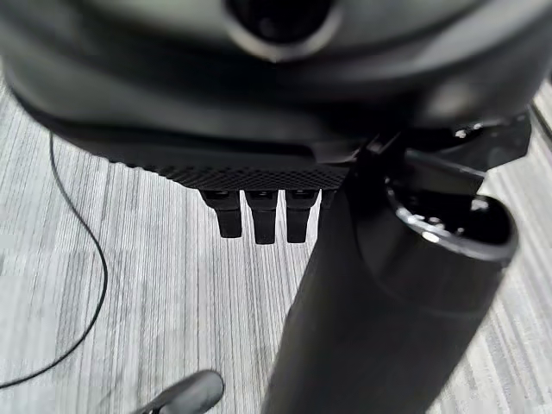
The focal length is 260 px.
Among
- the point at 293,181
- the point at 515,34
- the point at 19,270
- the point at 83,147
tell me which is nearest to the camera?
the point at 515,34

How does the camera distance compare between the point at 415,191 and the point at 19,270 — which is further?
the point at 19,270

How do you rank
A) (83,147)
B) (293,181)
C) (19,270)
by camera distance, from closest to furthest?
1. (83,147)
2. (293,181)
3. (19,270)

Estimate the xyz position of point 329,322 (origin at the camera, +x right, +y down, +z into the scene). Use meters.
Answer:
(0.012, 0.029, 0.074)

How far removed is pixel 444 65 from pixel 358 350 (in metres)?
0.068

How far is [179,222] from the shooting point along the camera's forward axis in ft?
2.176

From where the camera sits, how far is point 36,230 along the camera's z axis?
1.998 feet

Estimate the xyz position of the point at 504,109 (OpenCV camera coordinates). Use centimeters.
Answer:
(4.5, -2.2, 5.4)

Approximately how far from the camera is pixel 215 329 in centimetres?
57.6

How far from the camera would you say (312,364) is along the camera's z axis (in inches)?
3.28

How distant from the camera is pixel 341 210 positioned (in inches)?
2.66

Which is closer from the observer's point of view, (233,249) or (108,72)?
(108,72)

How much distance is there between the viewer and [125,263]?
1.991 ft

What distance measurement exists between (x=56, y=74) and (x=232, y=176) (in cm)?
4.5

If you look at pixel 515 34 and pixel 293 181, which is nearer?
pixel 515 34

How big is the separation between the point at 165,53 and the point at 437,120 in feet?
0.178

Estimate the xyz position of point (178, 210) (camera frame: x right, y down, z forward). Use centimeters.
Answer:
(-28.4, -1.9, 67.6)

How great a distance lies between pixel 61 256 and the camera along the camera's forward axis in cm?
59.3

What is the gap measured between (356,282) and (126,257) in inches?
26.79

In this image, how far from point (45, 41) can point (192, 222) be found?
25.82 inches

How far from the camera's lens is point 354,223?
0.205ft

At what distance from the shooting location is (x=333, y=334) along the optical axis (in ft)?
0.241
